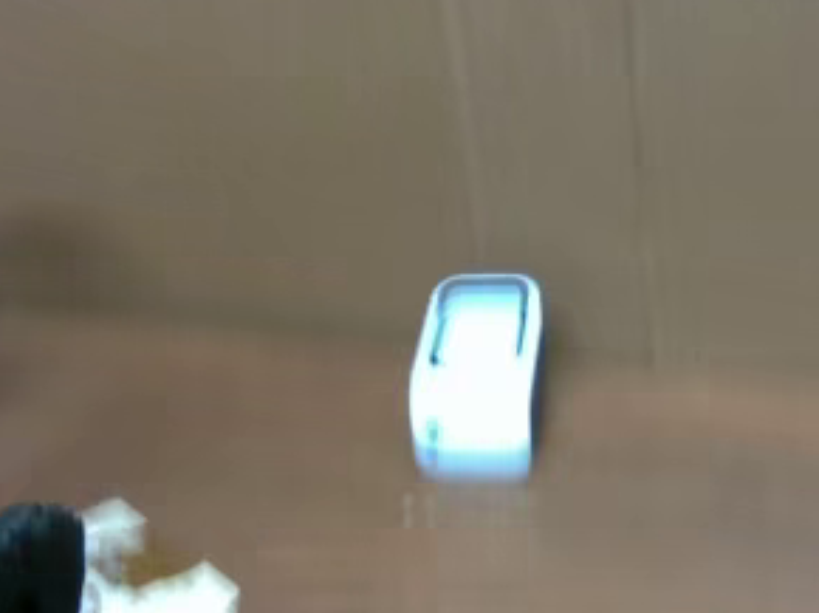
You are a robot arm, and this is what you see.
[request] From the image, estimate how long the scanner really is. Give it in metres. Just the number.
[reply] 0.163
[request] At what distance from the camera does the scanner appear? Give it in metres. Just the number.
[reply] 0.668
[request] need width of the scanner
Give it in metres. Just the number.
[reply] 0.098
